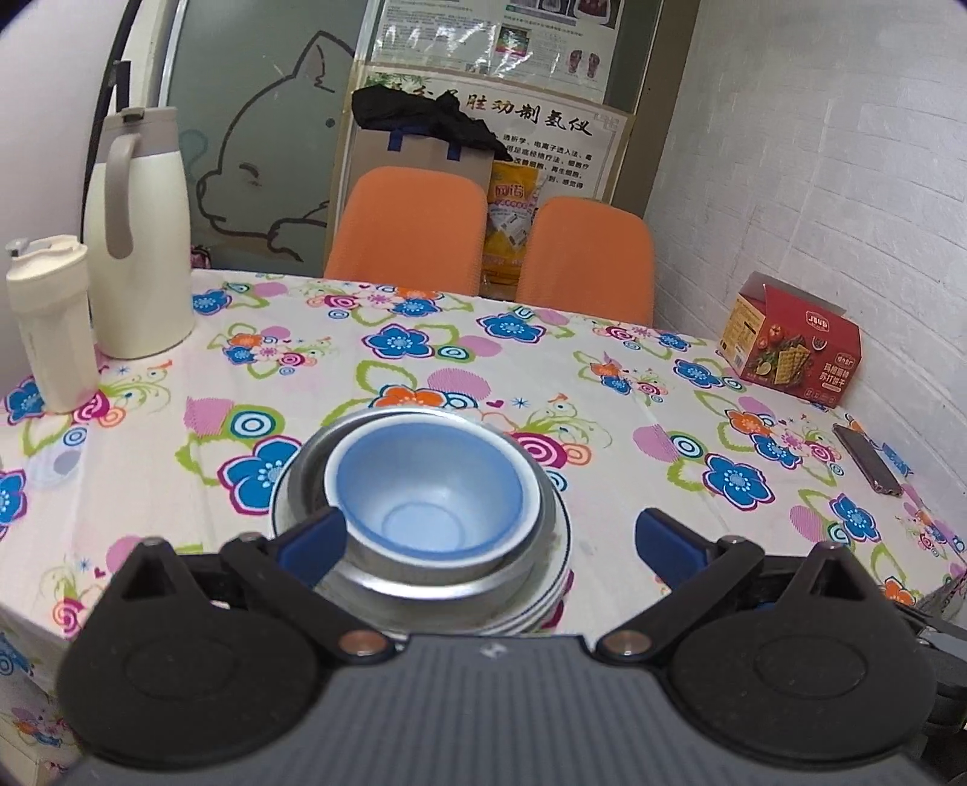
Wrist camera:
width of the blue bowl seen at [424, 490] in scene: 0.113 m.
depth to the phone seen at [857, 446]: 0.516 m.
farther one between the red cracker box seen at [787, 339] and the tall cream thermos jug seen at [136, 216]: The red cracker box.
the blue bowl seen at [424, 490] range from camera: 0.278 m.
